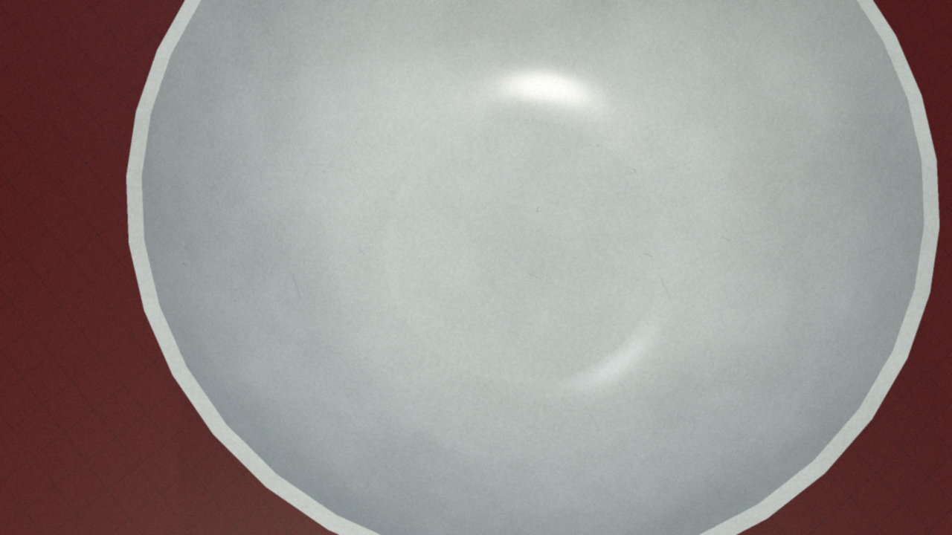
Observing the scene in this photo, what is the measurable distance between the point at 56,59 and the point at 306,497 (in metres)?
0.146

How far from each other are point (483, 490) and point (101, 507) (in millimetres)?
88

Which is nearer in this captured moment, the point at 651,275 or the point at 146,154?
the point at 146,154

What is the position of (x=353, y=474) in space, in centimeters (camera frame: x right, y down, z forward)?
(-2.5, 4.2, 26.4)

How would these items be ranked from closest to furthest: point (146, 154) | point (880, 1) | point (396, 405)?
point (146, 154), point (396, 405), point (880, 1)

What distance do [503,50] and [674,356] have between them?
8.4 cm

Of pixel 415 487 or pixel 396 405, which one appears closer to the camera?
pixel 415 487

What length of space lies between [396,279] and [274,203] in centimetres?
3.3

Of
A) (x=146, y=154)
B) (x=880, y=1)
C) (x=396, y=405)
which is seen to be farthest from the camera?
(x=880, y=1)

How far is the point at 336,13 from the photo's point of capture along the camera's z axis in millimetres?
299

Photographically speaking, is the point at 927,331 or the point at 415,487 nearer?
the point at 415,487

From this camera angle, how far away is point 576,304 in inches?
11.93

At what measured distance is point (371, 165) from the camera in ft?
1.020

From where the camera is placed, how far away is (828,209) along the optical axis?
284 mm

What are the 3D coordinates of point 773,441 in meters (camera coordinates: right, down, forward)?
(0.060, 0.035, 0.261)

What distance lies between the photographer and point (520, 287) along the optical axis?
11.97 inches

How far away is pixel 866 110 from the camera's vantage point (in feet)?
0.904

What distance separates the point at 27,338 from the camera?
0.996ft

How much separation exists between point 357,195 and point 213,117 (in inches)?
1.67

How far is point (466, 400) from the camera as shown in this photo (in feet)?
0.968

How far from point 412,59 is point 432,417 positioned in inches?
3.38

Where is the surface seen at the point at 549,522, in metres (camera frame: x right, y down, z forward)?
(0.015, 0.051, 0.263)

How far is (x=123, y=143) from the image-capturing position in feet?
1.043
